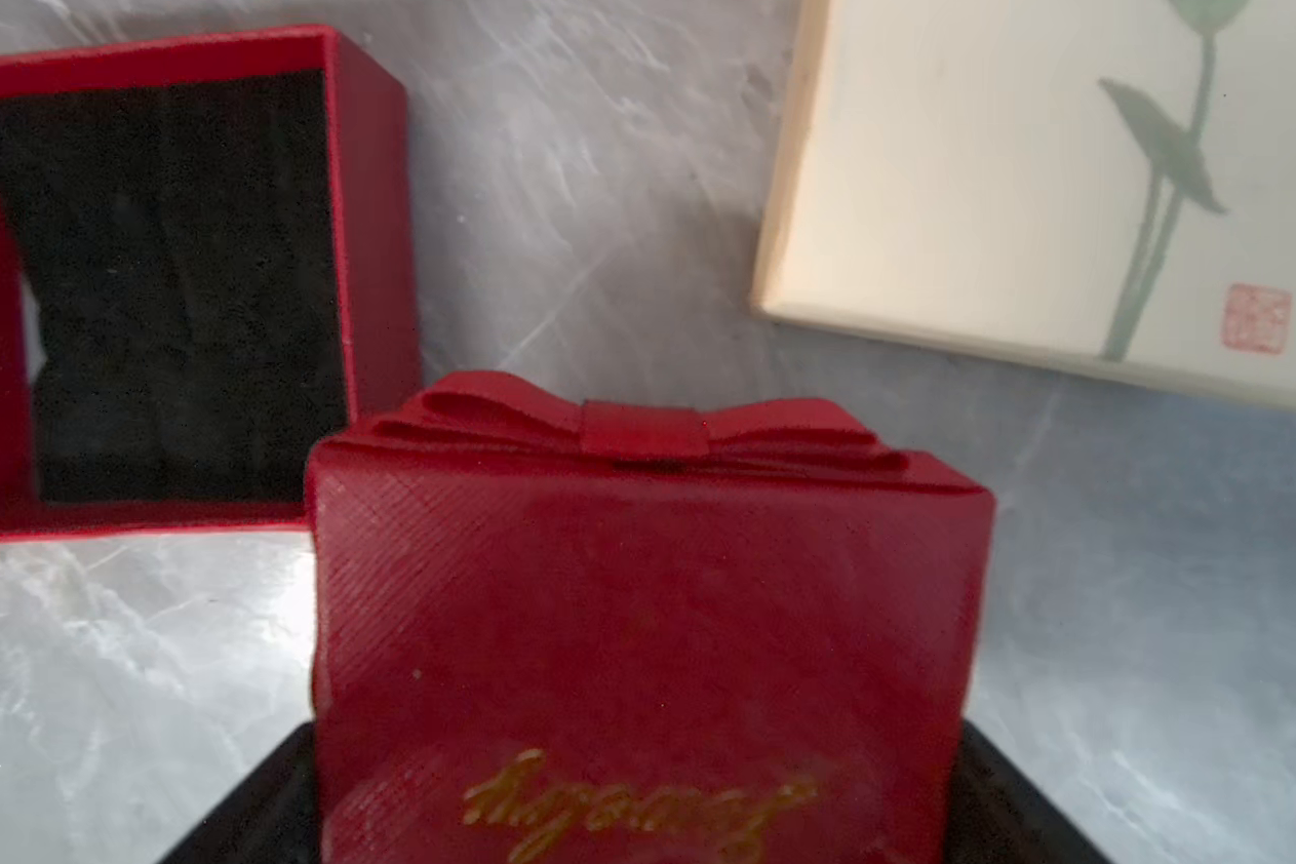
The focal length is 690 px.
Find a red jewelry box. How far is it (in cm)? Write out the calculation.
Location: (650, 612)
Edges: (315, 682), (967, 682)
Size in the image = 967 − 315 = 652 px
Actual size ≈ 8.0 cm
Distance = focal length × actual size / size in the image = 690 × 8.0 / 652 = 8.5 cm
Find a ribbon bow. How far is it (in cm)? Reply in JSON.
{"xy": [479, 410], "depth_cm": 9.0}
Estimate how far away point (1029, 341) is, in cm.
10.4
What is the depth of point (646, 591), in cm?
8.4
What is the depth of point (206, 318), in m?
0.139
